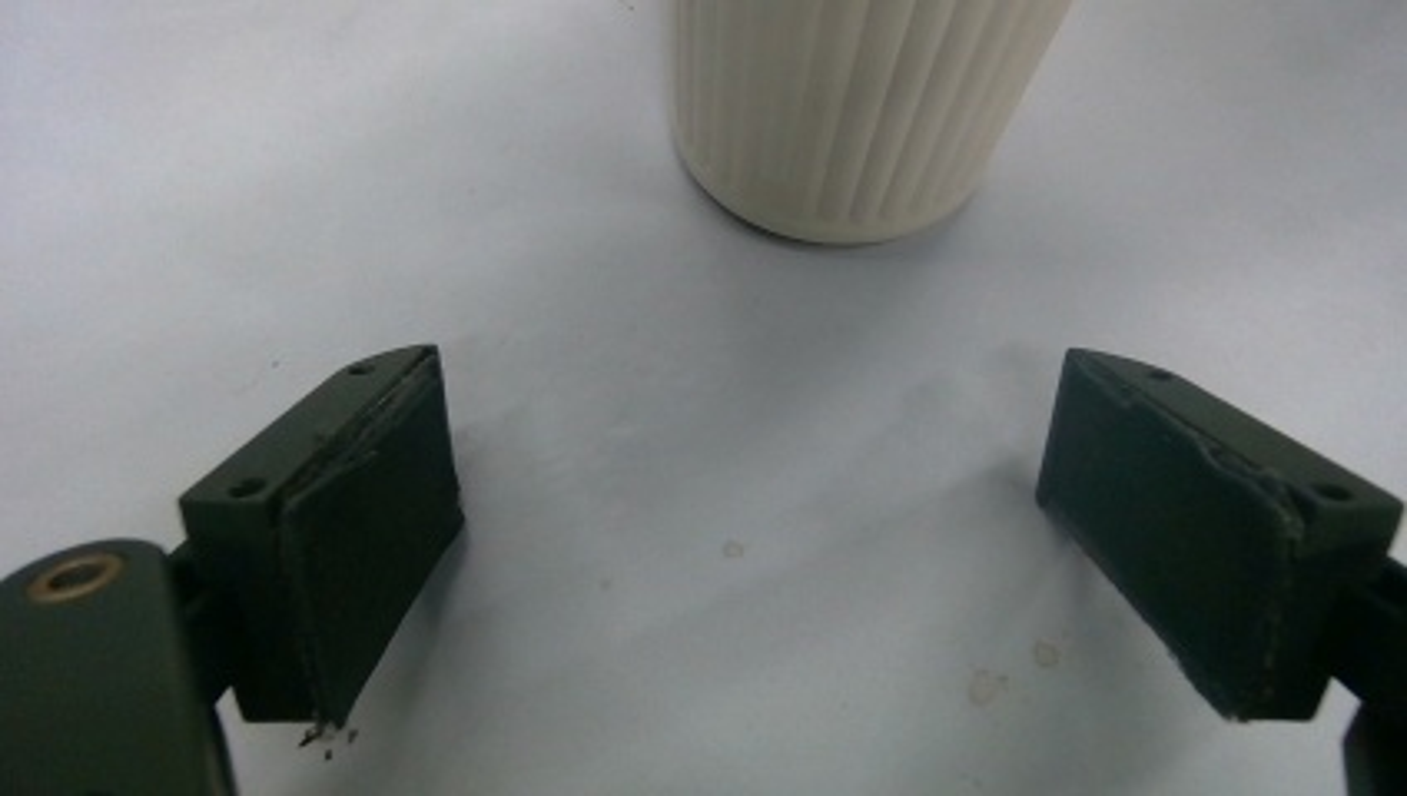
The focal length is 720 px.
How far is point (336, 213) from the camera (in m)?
0.122
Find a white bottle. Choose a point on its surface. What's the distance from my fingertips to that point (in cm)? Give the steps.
Where the fingertips would meet: pixel (768, 411), depth: about 11.2 cm
White bottle: pixel (847, 97), depth: about 9.5 cm
Forward = object depth - fingertip depth = 9.5 - 11.2 = -1.7 cm
Right of the fingertips: about 0.9 cm
Down from the fingertips: about -4.2 cm
Distance = sqrt(forward^2 + right^2 + down^2) = sqrt((-1.7)^2 + 0.9^2 + (-4.2)^2) = 4.6 cm
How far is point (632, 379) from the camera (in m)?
0.111
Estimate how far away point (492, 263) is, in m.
0.119
